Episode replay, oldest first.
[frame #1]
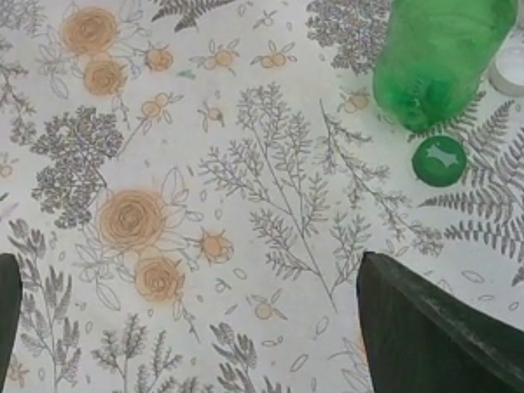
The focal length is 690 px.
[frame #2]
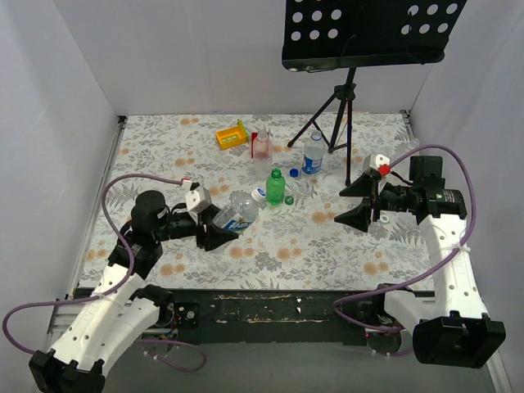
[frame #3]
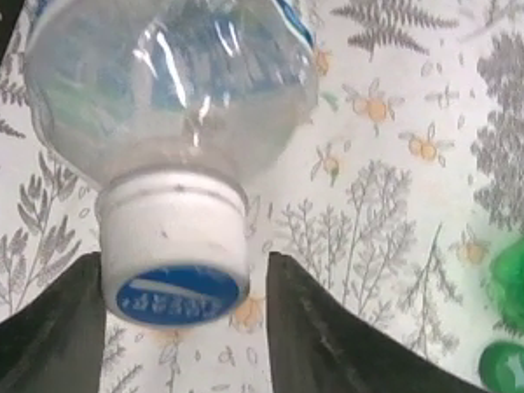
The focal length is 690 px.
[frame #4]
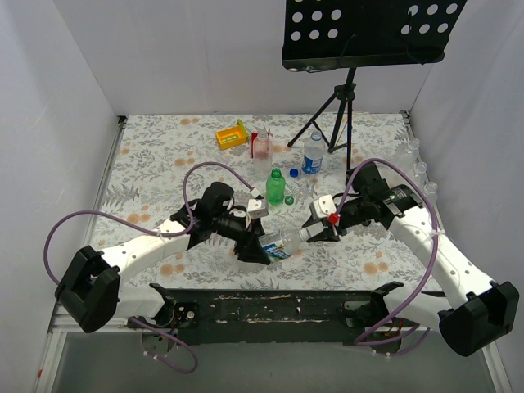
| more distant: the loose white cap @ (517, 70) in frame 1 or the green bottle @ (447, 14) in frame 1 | the loose white cap |
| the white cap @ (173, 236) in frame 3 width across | 28mm |
